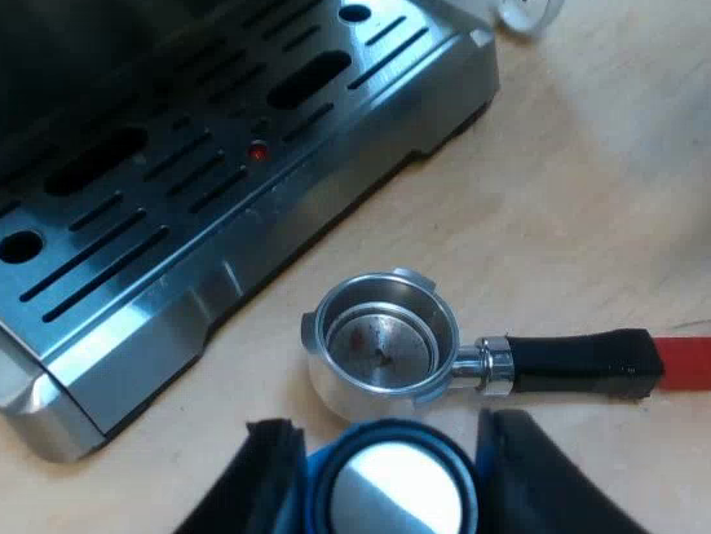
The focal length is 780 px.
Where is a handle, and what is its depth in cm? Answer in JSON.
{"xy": [615, 363], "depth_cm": 35.1}
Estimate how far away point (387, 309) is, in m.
0.340
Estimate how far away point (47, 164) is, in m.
0.374
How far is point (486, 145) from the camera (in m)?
0.466
